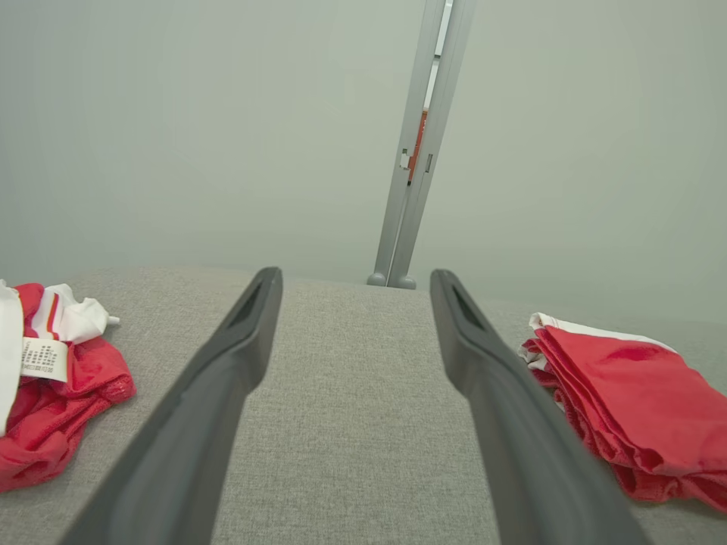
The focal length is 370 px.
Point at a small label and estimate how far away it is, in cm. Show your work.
Location: (43, 350)
Edges: (43, 377), (47, 339)
Size in the image = √((47 − 43)² + (377 − 339)²) = 38 px
Actual size ≈ 2.4 cm
Distance = focal length × actual size / size in the image = 370 × 2.4 / 38 = 23.4 cm
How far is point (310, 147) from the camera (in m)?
0.684
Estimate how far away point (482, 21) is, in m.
0.608
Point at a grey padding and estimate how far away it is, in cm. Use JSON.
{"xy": [356, 466], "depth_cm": 23.6}
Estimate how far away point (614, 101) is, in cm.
66.4
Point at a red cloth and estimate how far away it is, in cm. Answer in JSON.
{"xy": [20, 460], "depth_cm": 17.9}
